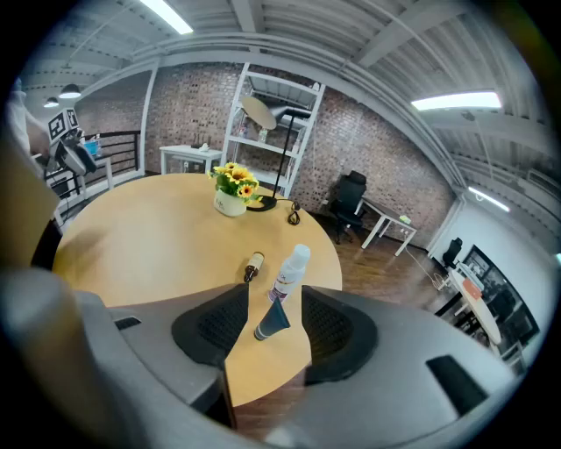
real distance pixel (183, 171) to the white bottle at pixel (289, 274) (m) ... 2.83
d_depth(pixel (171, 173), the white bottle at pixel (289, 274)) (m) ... 2.08
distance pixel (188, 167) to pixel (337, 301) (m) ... 3.02
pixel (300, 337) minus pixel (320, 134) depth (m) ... -1.80
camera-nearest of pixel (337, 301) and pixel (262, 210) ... pixel (337, 301)
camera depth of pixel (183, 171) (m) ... 2.13
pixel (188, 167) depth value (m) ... 2.24
